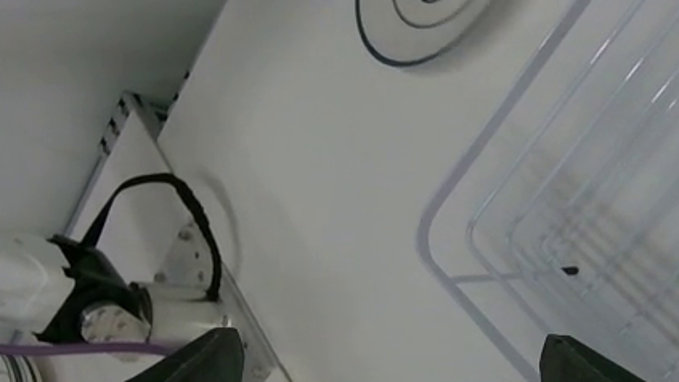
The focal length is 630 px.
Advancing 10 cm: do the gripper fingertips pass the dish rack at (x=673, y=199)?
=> No.
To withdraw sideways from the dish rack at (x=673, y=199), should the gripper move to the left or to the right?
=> left
